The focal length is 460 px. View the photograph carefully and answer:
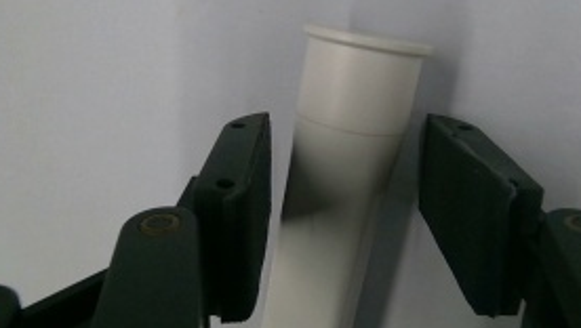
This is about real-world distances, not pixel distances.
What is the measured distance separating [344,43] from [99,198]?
4.33 inches

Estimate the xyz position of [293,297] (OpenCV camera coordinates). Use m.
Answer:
(0.001, 0.031, 0.107)

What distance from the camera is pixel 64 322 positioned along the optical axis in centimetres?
6.7

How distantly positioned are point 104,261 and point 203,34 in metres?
0.088

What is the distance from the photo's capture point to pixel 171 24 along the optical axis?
0.436 feet

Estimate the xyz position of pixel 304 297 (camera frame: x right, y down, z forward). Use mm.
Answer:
(3, 31, 106)

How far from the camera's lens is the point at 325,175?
9.6 centimetres

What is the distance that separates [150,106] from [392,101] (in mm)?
82

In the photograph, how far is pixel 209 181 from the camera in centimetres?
7.8

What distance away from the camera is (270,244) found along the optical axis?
123 millimetres

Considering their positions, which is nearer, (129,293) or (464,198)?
(129,293)

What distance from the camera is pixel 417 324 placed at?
119 mm

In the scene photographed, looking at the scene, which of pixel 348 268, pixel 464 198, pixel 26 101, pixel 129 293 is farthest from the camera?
pixel 26 101

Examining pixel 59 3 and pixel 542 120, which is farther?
pixel 59 3

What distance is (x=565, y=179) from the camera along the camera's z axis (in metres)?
0.097

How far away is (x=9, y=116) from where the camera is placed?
0.169 meters

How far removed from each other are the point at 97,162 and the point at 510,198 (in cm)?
13.1

